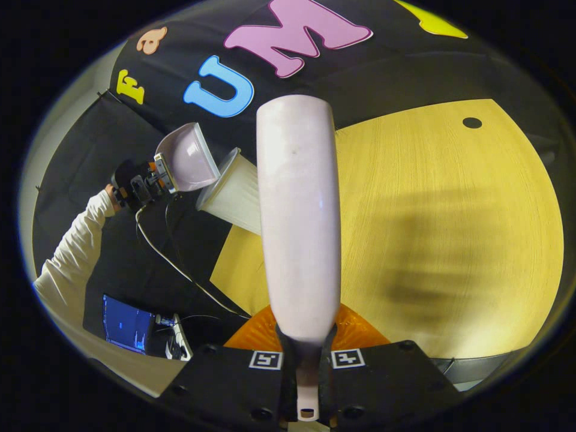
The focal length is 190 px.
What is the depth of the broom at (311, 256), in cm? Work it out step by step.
True size ≈ 3.7 cm
Edges: (264, 260), (340, 255)
Size in the image = √((340 − 264)² + (260 − 255)²) = 76 px
Depth = focal length × true size ÷ size in the image = 190 × 3.7 ÷ 76 = 9.2 cm
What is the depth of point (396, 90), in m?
0.397
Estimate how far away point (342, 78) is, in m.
0.417
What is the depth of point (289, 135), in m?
0.081
